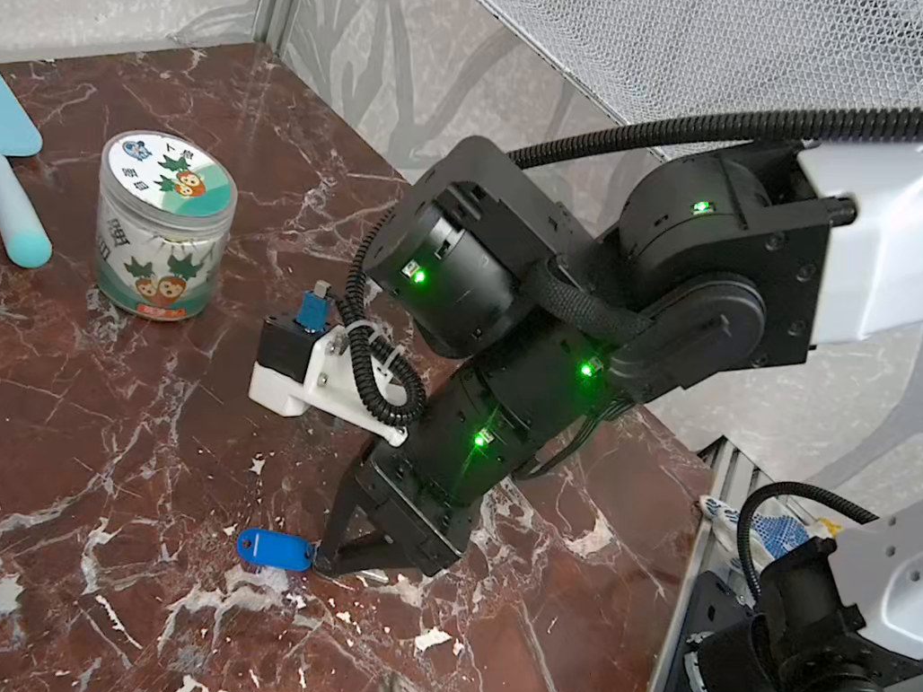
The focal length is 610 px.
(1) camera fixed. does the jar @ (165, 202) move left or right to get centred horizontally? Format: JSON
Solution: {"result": "right"}
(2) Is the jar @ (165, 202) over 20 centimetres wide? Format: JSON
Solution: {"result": false}
